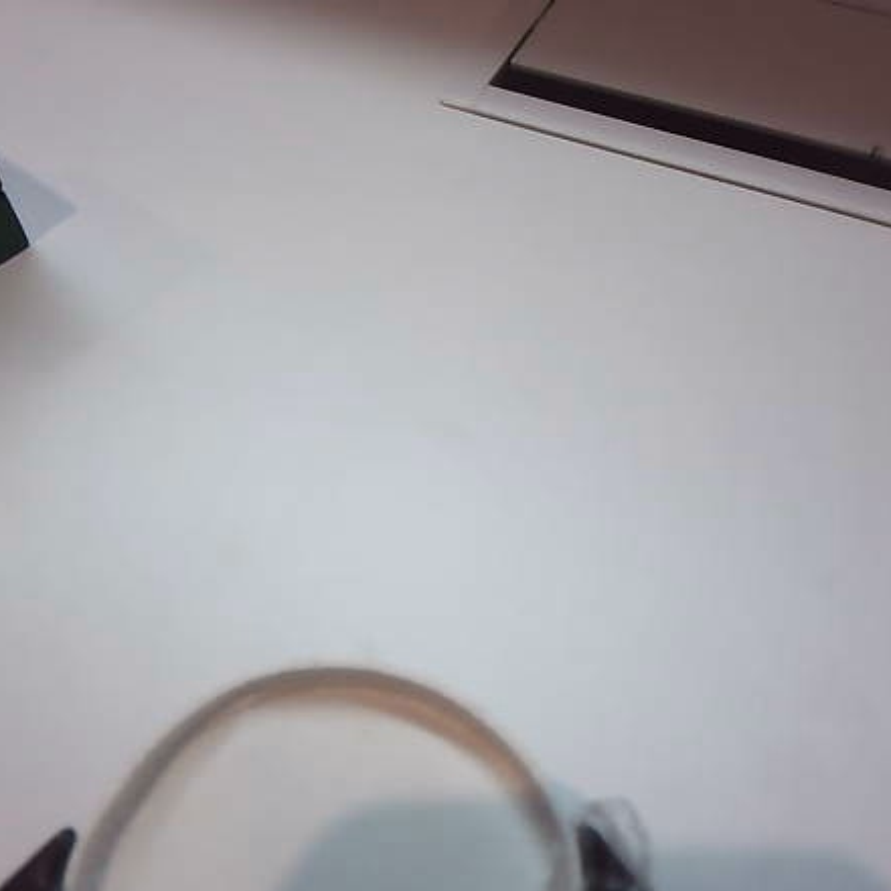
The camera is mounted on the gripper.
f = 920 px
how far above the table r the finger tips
approx. 8.4 cm
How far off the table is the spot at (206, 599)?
approx. 0.0 cm
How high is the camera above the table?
approx. 18.4 cm
